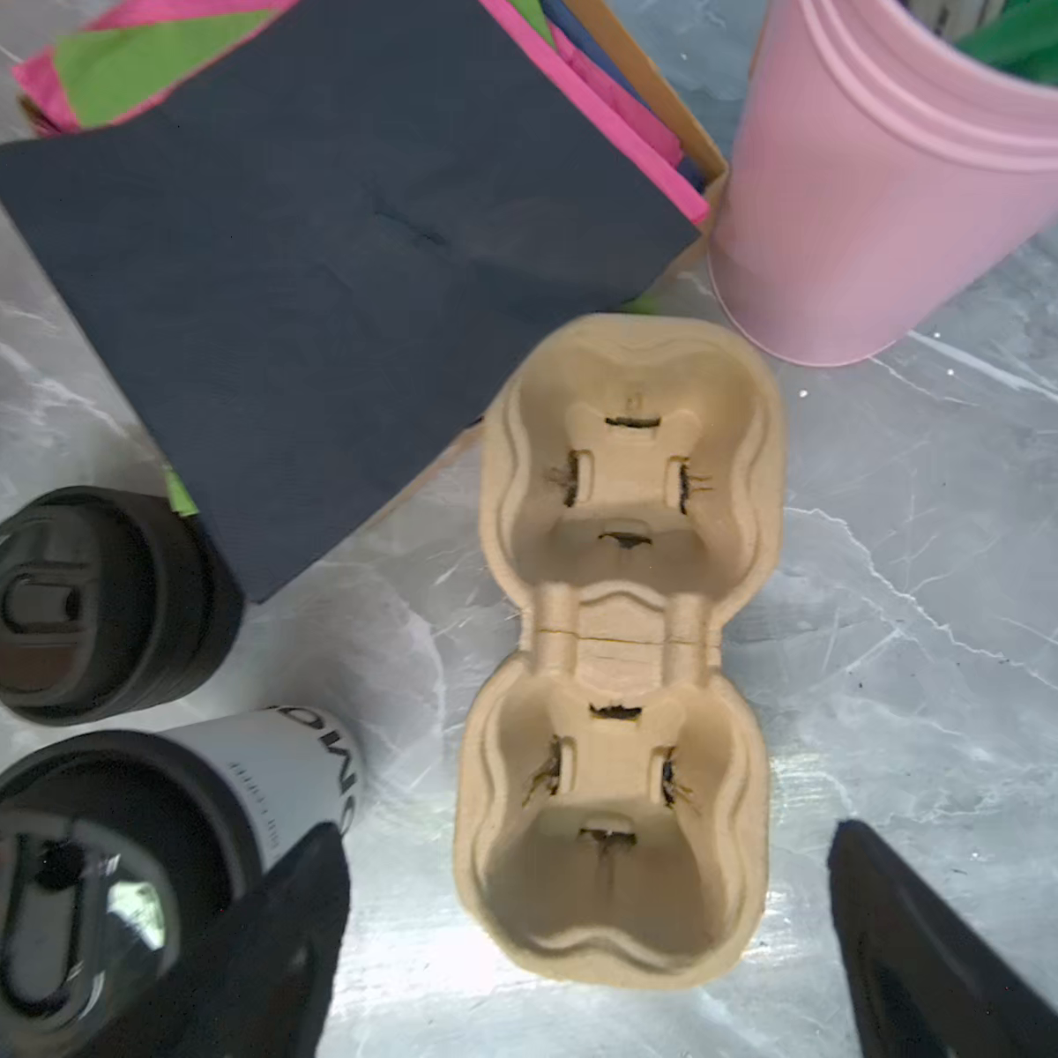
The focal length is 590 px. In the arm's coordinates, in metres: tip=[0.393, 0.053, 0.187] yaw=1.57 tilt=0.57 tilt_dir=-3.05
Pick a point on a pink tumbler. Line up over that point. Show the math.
Pink tumbler: pixel (905, 183)
Where the gripper would land: (600, 703)
Error right in the image ≈ 0.083 m
Error up in the image ≈ 0.136 m
Image right, in the arm's axes = (cos(yaw), sin(yaw)) = (cos(1.57), sin(1.57)) = (0.001, 1.000)
Image up, in the arm's axes = (-sin(yaw), cos(yaw)) = (-1.000, 0.001)
Move = error right × image right + error up × image up = 0.083 × (0.001, 1.000) + 0.136 × (-1.000, 0.001) = (-0.136, 0.083) m
Goal = tip + move = (0.393, 0.053) + (-0.136, 0.083) = (0.257, 0.136) m
Length of the move = √((-0.136)² + 0.083²) = 0.159 m
Lined up already (within 0.02 m)? 0.159 ≥ 0.02, so no
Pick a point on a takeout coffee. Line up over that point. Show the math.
Takeout coffee: pixel (127, 871)
Where the gripper would land: (600, 703)
Error right in the image ≈ -0.115 m
Error up in the image ≈ -0.026 m
Image right, in the arm's axes = (cos(yaw), sin(yaw)) = (cos(1.57), sin(1.57)) = (0.001, 1.000)
Image up, in the arm's axes = (-sin(yaw), cos(yaw)) = (-1.000, 0.001)
Move = error right × image right + error up × image up = -0.115 × (0.001, 1.000) + (-0.026) × (-1.000, 0.001) = (0.026, -0.115) m
Goal = tip + move = (0.393, 0.053) + (0.026, -0.115) = (0.419, -0.062) m
Length of the move = √(0.026² + (-0.115)²) = 0.118 m
Lined up already (within 0.02 m)? 0.118 ≥ 0.02, so no
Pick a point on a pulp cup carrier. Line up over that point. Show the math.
Pulp cup carrier: pixel (621, 642)
Where the gripper would land: (600, 703)
Error right in the image ≈ 0.007 m
Error up in the image ≈ 0.020 m
Image right, in the arm's axes = (cos(yaw), sin(yaw)) = (cos(1.57), sin(1.57)) = (0.001, 1.000)
Image up, in the arm's axes = (-sin(yaw), cos(yaw)) = (-1.000, 0.001)
Move = error right × image right + error up × image up = 0.007 × (0.001, 1.000) + 0.020 × (-1.000, 0.001) = (-0.020, 0.007) m
Goal = tip + move = (0.393, 0.053) + (-0.020, 0.007) = (0.373, 0.060) m
Length of the move = √((-0.020)² + 0.007²) = 0.021 m
Lined up already (within 0.02 m)? 0.021 ≥ 0.02, so no
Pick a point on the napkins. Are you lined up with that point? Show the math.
Napkins: pixel (327, 302)
Where the gripper would land: (600, 703)
Error right in the image ≈ -0.103 m
Error up in the image ≈ 0.139 m
Image right, in the arm's axes = (cos(yaw), sin(yaw)) = (cos(1.57), sin(1.57)) = (0.001, 1.000)
Image up, in the arm's axes = (-sin(yaw), cos(yaw)) = (-1.000, 0.001)
Move = error right × image right + error up × image up = -0.103 × (0.001, 1.000) + 0.139 × (-1.000, 0.001) = (-0.139, -0.103) m
Goal = tip + move = (0.393, 0.053) + (-0.139, -0.103) = (0.254, -0.050) m
Length of the move = √((-0.139)² + (-0.103)²) = 0.173 m
Lined up (within 0.02 m)? 0.173 ≥ 0.02, so no
